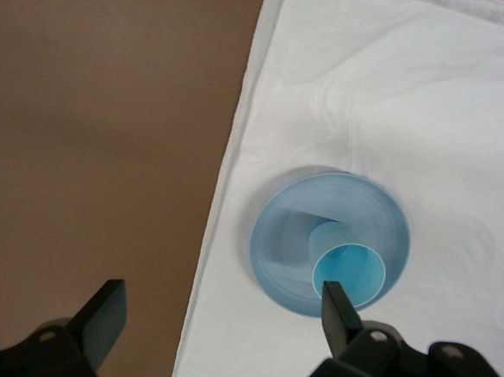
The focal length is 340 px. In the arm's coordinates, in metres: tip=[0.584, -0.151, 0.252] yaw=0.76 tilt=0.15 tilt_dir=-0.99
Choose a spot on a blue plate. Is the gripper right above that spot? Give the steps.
Blue plate: pixel (346, 198)
Spot straight below the gripper: (241, 177)
Offset right in the image ≈ 0.129 m
Offset up in the image ≈ -0.027 m
Image right, in the arm's axes = (cos(yaw), sin(yaw)) = (cos(0.76), sin(0.76)) = (0.725, 0.689)
Image up, in the arm's axes = (-sin(yaw), cos(yaw)) = (-0.689, 0.725)
Move = offset right × image right + offset up × image up = 0.129 × (0.725, 0.689) + (-0.027) × (-0.689, 0.725) = (0.112, 0.069) m
New position = tip + move = (0.584, -0.151) + (0.112, 0.069) = (0.696, -0.082) m
Distance to move = √(0.112² + 0.069²) = 0.132 m
Lined up (within 0.02 m)? 0.132 ≥ 0.02, so no
